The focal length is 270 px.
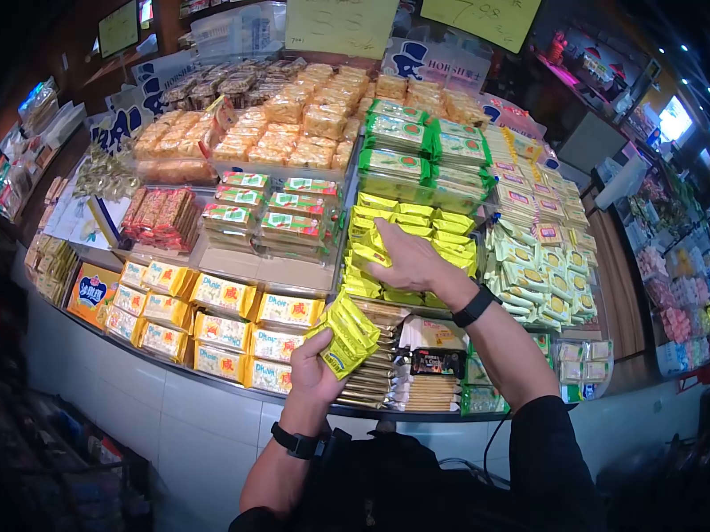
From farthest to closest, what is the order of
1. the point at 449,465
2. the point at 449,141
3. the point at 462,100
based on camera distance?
the point at 449,465
the point at 462,100
the point at 449,141

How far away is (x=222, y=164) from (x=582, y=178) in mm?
1268

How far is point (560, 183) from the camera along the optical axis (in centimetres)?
74.7

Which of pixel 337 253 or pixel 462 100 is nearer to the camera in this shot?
pixel 337 253

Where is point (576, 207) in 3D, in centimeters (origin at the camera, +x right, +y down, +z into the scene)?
(83.8, -23.5, 77.4)

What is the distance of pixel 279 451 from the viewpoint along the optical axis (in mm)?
295

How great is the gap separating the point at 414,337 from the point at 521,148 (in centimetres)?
70.5

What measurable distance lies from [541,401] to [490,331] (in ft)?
0.384

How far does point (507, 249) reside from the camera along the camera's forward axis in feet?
1.547

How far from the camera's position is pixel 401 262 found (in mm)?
385

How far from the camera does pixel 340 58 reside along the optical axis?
605 mm

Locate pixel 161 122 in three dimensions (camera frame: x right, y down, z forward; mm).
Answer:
(-534, -387, 527)

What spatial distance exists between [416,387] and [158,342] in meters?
0.555

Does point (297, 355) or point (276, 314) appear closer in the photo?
point (297, 355)

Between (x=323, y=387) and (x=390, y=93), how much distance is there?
711 mm

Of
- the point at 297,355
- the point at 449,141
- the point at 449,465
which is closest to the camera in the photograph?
the point at 297,355

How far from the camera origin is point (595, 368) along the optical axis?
0.535m

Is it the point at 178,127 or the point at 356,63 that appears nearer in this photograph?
the point at 178,127

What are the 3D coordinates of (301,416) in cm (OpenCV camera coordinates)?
(-7.5, 19.9, 32.2)

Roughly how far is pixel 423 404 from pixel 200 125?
80.1cm

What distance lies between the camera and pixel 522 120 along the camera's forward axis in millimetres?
1144

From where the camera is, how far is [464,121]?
1.889 feet

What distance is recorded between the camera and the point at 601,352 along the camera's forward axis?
0.550m
